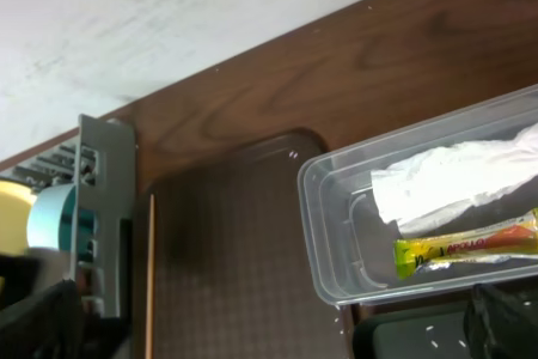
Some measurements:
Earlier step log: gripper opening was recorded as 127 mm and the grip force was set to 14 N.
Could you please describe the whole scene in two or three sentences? A dark brown wooden surface holds a dark tray in the centre and a transparent plastic container on the right, with a crumpled white item and a yellow, green and red wrapper inside the container. On the left stands a grey slotted rack with rounded light blue and yellow items in it. A pale surface fills the upper left, and dark gripper parts appear at the lower edges.
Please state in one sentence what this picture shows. The picture shows a clear plastic container holding a crumpled white item and a colourful wrapper, beside a dark tray and a grey rack on a dark wooden surface.
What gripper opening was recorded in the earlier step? 127 mm
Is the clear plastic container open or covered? It is open.
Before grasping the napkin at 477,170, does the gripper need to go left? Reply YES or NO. NO
